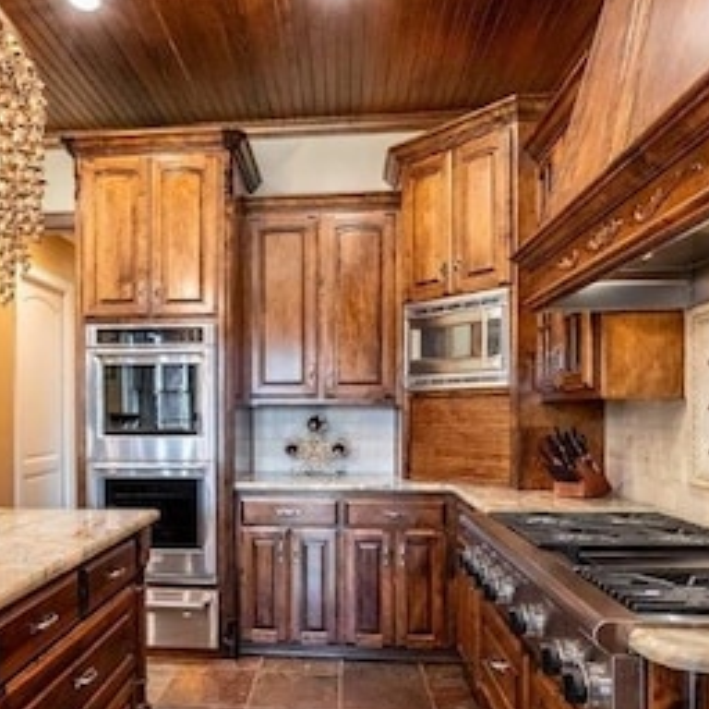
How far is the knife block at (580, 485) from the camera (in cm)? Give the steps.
Opposite edges: (553, 483), (610, 483)
Actual size ~ 25.2 cm
Apparent size = 610 - 553 = 57 px
Focal length ~ 770 px
Depth = focal length * actual size / apparent size = 770 * 25.2 / 57 = 340.4 cm
